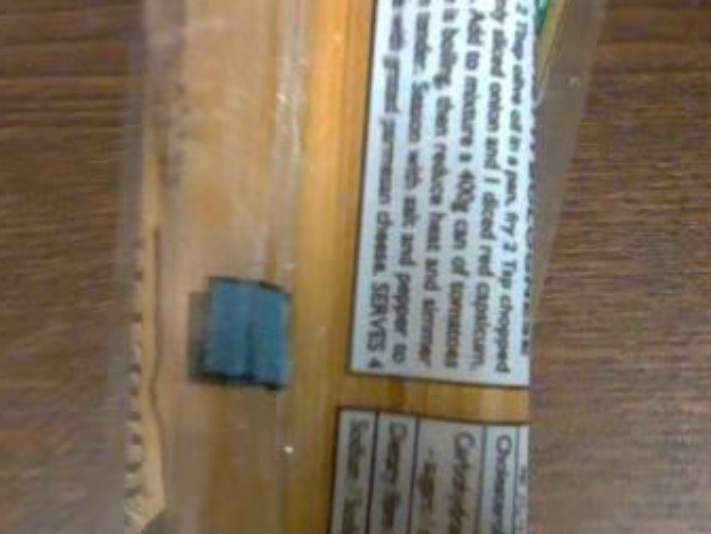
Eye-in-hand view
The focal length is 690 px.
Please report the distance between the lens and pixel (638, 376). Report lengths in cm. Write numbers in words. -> Eleven centimetres
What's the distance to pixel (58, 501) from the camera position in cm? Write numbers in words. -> Twelve centimetres
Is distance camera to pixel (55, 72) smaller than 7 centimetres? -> No
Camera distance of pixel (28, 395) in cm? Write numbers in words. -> Twelve centimetres
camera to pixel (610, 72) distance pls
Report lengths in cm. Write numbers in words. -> Eleven centimetres
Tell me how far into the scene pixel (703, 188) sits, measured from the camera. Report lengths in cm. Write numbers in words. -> Eleven centimetres
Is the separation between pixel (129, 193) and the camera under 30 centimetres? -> Yes
